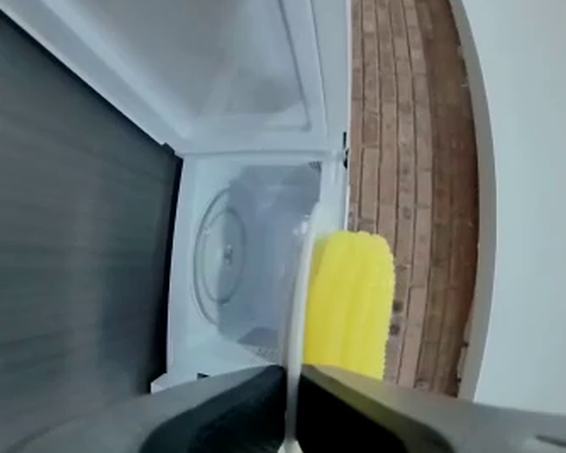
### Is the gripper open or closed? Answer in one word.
Closed

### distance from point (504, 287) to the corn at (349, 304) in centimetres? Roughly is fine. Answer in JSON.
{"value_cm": 69}

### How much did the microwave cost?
I can't tell the microwave's price from this photo.

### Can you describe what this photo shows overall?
The view is turned sideways and shows a white microwave with its door open and a round turntable inside. In front of it is a bright yellow, ridged object that looks like corn, beside a thin white edge at the gripper. There is also a brick-patterned surface, a plain pale surface and a dark grey panel.

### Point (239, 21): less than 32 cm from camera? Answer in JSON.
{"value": true}

